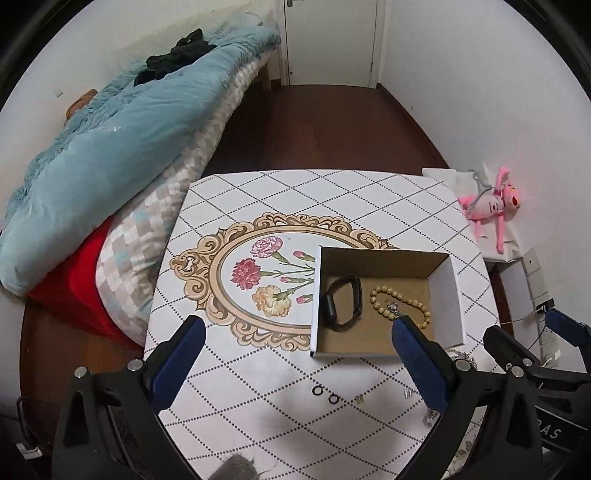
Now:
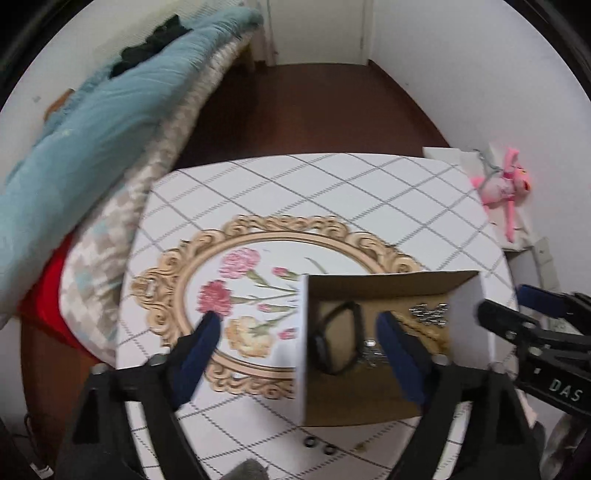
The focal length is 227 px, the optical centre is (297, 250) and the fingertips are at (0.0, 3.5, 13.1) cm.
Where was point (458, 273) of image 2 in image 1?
[432, 254]
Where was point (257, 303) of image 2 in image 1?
[280, 276]
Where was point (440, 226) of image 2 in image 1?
[424, 228]
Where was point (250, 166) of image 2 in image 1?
[275, 176]
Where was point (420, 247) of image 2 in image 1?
[407, 242]
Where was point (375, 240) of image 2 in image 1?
[371, 236]
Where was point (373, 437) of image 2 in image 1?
[370, 390]
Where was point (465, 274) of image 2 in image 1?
[439, 257]
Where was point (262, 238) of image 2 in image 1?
[284, 230]
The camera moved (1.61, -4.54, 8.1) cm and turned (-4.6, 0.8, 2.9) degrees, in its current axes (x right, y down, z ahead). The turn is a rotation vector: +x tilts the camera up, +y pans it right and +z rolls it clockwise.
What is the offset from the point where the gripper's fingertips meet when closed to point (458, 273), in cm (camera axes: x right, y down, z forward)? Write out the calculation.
Match in image 1: (432, 254)
Lens distortion: too large to triangulate
Estimated depth ≈ 17.2 cm
Right of the camera ≈ 15.1 cm
Down from the camera ≈ 2.2 cm
Offset = (right, down, depth) − fingertips = (15.1, 2.2, 17.2) − (0.0, 3.5, 13.1) = (15.1, -1.3, 4.1) cm
Between the fingers? no
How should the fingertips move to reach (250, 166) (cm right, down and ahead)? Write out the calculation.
Match in image 1: (275, 176)
Lens distortion: too large to triangulate
Estimated depth ≈ 32.7 cm
Right of the camera ≈ -7.2 cm
Down from the camera ≈ -12.9 cm
Offset = (right, down, depth) − fingertips = (-7.2, -12.9, 32.7) − (0.0, 3.5, 13.1) = (-7.2, -16.4, 19.6) cm
Between the fingers? no
